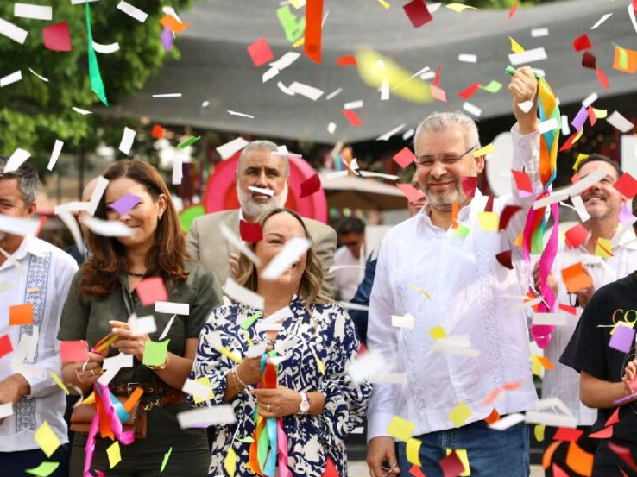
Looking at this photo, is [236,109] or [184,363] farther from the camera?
[236,109]

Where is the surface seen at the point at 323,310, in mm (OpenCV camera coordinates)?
(16, 251, 7620)

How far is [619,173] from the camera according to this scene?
33.1 ft

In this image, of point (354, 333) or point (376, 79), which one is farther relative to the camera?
point (376, 79)

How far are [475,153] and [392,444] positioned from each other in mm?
1039

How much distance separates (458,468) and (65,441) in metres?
2.14

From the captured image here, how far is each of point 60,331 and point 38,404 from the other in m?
0.57

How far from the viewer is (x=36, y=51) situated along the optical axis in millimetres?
20351

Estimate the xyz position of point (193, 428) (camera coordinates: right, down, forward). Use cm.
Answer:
(-45, 68, 791)

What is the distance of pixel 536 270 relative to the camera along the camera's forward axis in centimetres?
867

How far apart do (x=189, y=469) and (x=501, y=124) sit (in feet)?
38.0

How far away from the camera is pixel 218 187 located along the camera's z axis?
43.8 ft

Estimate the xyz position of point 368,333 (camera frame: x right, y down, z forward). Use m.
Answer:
(0.18, 0.34, 7.93)

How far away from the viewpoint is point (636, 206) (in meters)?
6.99

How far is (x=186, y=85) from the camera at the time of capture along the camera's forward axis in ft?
70.6

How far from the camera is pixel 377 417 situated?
768 cm

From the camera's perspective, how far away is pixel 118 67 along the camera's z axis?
73.8ft

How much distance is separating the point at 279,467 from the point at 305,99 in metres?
12.8

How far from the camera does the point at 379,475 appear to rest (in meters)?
7.48

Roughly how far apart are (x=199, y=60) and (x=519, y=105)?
14.4 meters

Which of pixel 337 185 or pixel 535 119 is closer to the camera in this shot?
pixel 535 119
